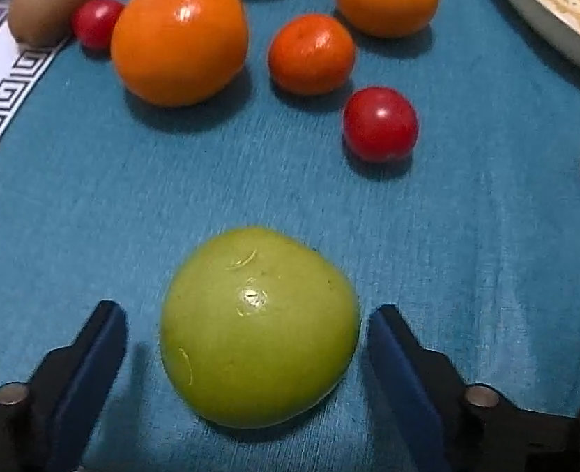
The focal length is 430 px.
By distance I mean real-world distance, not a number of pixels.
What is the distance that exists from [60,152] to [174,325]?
0.114 m

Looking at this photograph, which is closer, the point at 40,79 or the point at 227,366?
the point at 227,366

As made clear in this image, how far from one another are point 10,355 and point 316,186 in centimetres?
13.5

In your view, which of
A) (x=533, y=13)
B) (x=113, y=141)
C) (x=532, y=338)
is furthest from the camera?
(x=533, y=13)

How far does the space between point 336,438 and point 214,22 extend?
0.157m

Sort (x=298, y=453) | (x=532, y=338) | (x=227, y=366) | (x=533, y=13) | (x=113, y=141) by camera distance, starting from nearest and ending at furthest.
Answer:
1. (x=227, y=366)
2. (x=298, y=453)
3. (x=532, y=338)
4. (x=113, y=141)
5. (x=533, y=13)

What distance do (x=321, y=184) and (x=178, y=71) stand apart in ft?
0.236

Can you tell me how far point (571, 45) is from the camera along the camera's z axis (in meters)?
0.203

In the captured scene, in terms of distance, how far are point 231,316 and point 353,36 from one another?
17.7cm

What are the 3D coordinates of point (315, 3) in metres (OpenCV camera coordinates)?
(0.017, -0.136, 0.227)

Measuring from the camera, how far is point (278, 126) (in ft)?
0.600

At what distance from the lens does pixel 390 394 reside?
0.334 ft

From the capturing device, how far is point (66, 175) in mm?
165

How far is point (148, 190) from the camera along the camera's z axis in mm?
165

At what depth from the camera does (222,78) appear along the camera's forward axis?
0.165 meters

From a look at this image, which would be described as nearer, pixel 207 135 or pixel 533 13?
pixel 207 135

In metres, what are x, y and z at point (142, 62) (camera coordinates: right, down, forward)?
(-0.057, -0.068, 0.152)

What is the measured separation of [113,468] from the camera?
0.115 metres

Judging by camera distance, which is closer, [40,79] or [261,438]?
[261,438]

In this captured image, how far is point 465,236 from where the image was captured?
16.6 cm

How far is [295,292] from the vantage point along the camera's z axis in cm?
10.4

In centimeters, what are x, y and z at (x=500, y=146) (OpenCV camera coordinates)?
(10.3, -4.1, 18.8)

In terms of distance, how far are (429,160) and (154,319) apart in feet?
0.428
